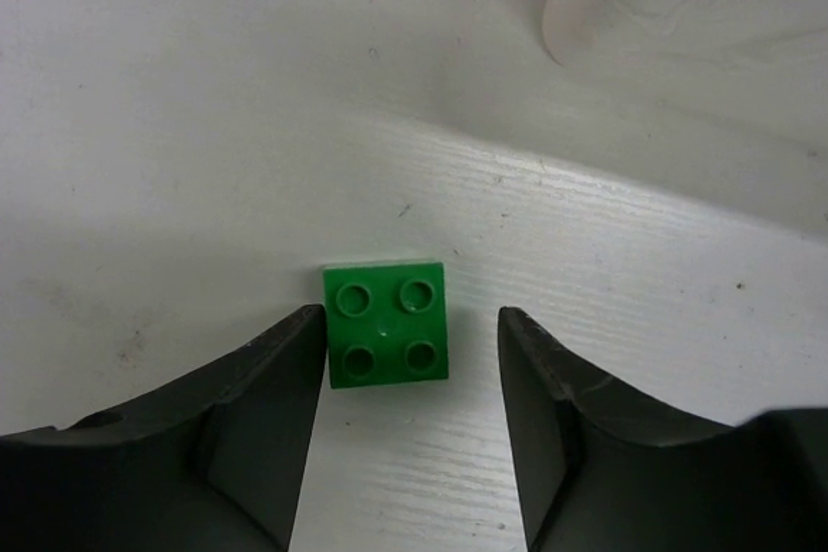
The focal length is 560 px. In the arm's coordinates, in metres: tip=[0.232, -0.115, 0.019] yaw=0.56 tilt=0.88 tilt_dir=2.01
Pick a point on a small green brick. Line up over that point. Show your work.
Small green brick: at (385, 308)
Going straight down, the gripper lands at: (419, 319)
Gap right in the image ≈ -0.010 m
Gap up in the image ≈ 0.004 m
Image right, in the arm's axes = (cos(yaw), sin(yaw)) = (cos(0.56), sin(0.56)) = (0.847, 0.531)
Image up, in the arm's axes = (-sin(yaw), cos(yaw)) = (-0.531, 0.847)
Move = gap right × image right + gap up × image up = -0.010 × (0.847, 0.531) + 0.004 × (-0.531, 0.847) = (-0.011, -0.002) m
Goal = tip + move = (0.232, -0.115) + (-0.011, -0.002) = (0.221, -0.117) m
Length of the move = √((-0.011)² + (-0.002)²) = 0.011 m
Lined up before the move (within 0.02 m)? 0.011 < 0.02, so yes
